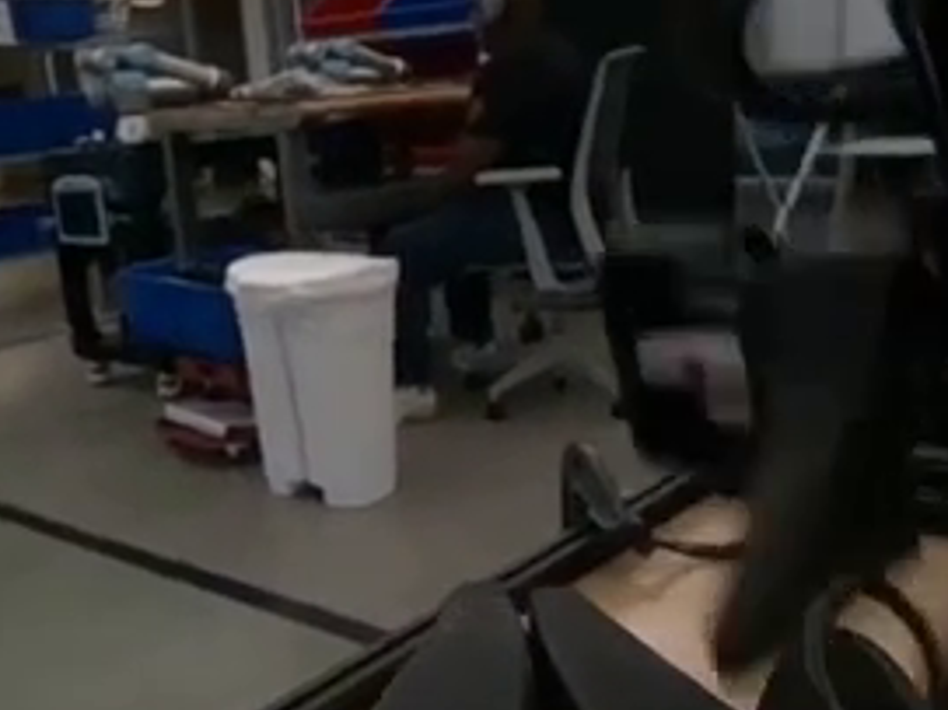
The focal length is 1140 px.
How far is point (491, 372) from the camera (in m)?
3.668
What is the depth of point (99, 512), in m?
3.099
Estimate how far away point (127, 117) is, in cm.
369.7
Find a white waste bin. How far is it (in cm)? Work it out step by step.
Location: (309, 295)
Opposite edges: (253, 379), (390, 379)
Apparent size = 390 - 253 = 137 px
Actual size ≈ 36.5 cm
Distance from the camera = focal length * actual size / apparent size = 1140 * 36.5 / 137 = 303.7 cm
